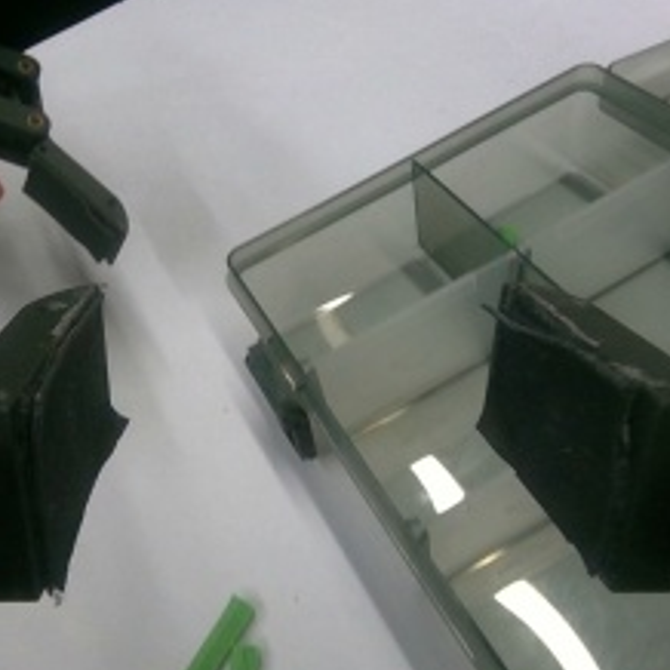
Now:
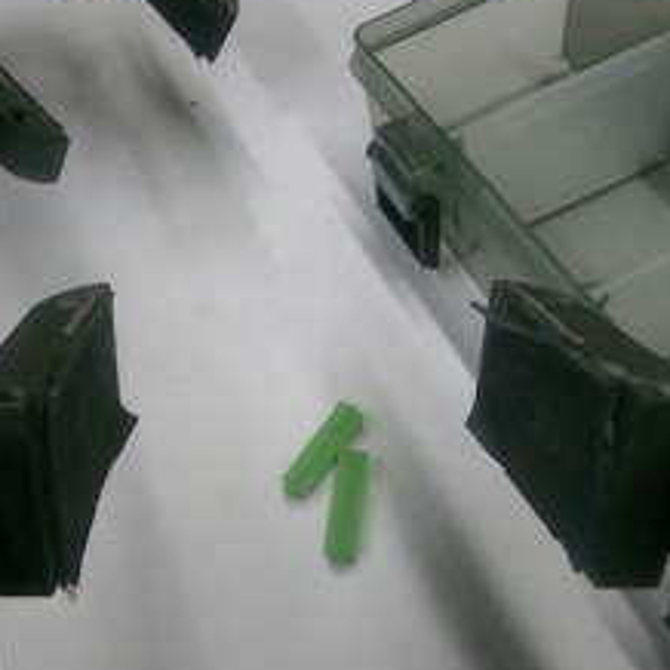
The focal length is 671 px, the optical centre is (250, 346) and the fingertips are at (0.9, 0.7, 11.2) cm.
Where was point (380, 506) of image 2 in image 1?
out of view
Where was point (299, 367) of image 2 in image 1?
[198, 557]
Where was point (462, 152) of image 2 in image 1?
[315, 381]
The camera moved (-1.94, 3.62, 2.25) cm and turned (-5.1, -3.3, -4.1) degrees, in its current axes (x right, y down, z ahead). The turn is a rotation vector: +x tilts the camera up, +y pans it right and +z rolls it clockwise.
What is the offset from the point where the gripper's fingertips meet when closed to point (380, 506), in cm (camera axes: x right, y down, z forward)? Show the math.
Same point in image 1: out of view, so can't triangulate
Depth by eye ≈ 14.5 cm
Right of the camera = (x - centre x) · depth / focal length = (380 - 250) · 14.5 / 671 = 2.8 cm
Down from the camera = (y - centre y) · depth / focal length = (506 - 346) · 14.5 / 671 = 3.5 cm
Offset = (right, down, depth) - fingertips = (2.8, 3.5, 14.5) - (0.9, 0.7, 11.2) = (1.9, 2.8, 3.3) cm
Between the fingers? no
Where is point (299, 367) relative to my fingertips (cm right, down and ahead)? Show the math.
Same point in image 1: (198, 557)
Lens distortion: small
Without the rotation = (198, 557) rotated by (5.1, 3.3, 4.1) degrees = (225, 490)
Disparity in y = 490 - 367 = 123 px
Pixels from centre = 490 - 346 = 144 px
Depth = (focal length · move down - pixels from centre · move ahead) / disparity = (671 · 3.62 - 144 · 2.25) / 123 = (2429.02 - 324) / 123 = 2105.02 / 123 = 17.1 cm
Right of the camera = (x - centre x) · depth / focal length = (299 - 250) · 17.1 / 671 = 1.2 cm
Down from the camera = (y - centre y) · depth / focal length = (367 - 346) · 17.1 / 671 = 0.5 cm
Offset = (right, down, depth) - fingertips = (1.2, 0.5, 17.1) - (0.9, 0.7, 11.2) = (0.3, -0.2, 5.9) cm
Between the fingers? no
